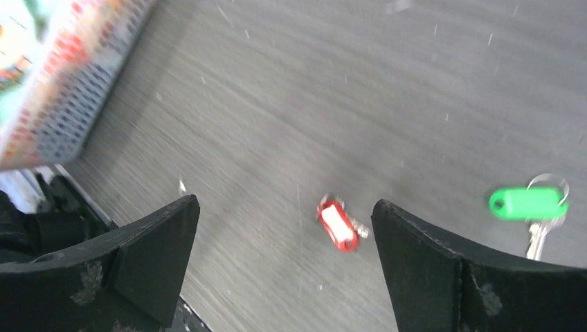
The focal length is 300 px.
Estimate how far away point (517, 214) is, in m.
0.216
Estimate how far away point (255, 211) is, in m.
0.309
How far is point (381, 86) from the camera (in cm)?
27.3
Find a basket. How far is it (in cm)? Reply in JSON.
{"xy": [94, 28], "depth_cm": 33.4}
